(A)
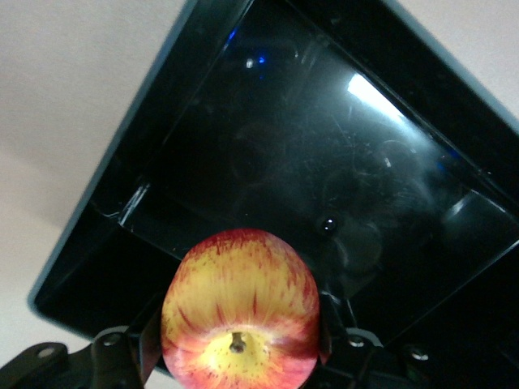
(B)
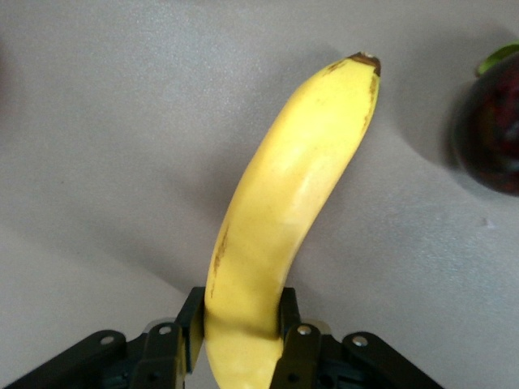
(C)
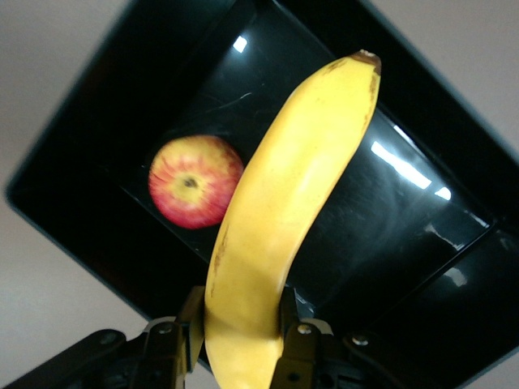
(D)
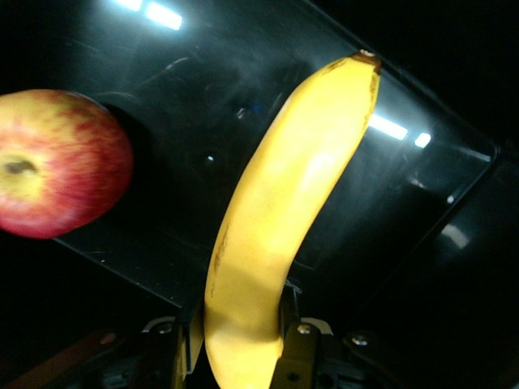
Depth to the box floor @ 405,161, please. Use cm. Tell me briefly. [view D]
Roughly 19.9cm from the viewpoint.
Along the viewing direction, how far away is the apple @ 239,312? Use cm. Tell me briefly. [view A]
Approximately 12.1cm.
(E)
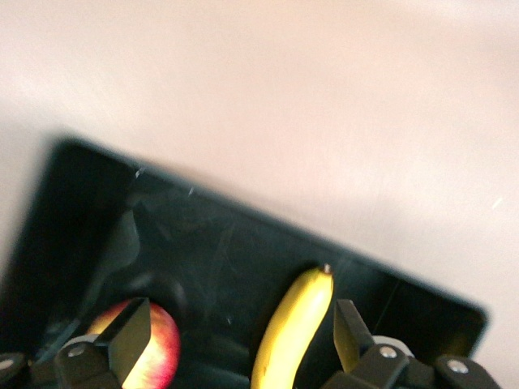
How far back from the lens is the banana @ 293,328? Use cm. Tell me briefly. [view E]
Roughly 27.3cm.
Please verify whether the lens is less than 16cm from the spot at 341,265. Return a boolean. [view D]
false
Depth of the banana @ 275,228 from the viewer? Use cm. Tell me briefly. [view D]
Roughly 13.0cm from the viewpoint.
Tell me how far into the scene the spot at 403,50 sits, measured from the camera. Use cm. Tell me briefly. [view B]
It's 14.6cm away.
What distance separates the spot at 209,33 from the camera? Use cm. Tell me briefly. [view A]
18.2cm, roughly.
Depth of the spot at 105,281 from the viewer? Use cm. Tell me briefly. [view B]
Maybe 17.9cm.
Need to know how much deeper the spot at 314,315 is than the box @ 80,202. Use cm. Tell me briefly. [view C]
That's about 6.1cm.
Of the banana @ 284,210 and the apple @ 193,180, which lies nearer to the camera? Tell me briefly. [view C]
The banana is in front.
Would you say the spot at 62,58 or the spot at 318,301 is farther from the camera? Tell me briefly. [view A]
The spot at 62,58, I'd say.
